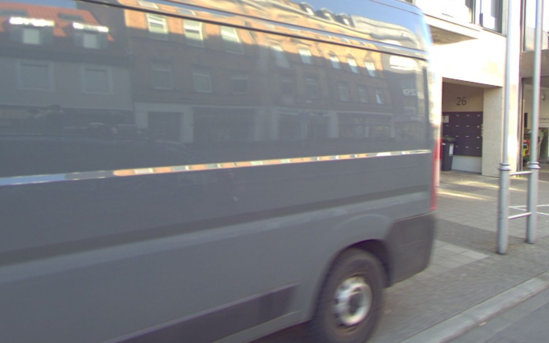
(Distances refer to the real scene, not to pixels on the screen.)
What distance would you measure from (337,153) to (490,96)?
1166cm

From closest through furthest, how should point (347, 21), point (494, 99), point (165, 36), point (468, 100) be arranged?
point (165, 36)
point (347, 21)
point (494, 99)
point (468, 100)

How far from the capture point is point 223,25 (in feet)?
7.07

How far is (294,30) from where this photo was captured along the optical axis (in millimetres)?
2433

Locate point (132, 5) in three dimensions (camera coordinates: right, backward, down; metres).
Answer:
(-0.61, -1.87, -0.69)

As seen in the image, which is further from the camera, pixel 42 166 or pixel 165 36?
pixel 165 36

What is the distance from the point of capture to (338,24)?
2660mm

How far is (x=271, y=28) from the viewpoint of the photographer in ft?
7.64

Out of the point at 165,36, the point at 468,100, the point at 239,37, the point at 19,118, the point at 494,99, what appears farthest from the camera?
the point at 468,100

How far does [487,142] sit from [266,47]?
39.9ft

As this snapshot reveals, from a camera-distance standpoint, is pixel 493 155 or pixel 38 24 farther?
pixel 493 155

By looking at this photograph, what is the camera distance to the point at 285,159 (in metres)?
2.43

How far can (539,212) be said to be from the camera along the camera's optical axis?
24.9ft

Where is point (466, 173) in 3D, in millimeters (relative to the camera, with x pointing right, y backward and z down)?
(5773, -12807, 53)

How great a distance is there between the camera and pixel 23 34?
165cm

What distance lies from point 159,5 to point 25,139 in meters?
0.77

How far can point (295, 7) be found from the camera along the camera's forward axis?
2.47m

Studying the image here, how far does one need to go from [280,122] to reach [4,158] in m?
1.27

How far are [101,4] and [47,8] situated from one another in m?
0.20

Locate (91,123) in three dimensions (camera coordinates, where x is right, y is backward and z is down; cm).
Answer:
(-74, -183, -19)

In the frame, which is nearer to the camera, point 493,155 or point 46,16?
point 46,16

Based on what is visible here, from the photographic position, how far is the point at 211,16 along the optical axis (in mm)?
2098

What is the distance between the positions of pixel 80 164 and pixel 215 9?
932 mm
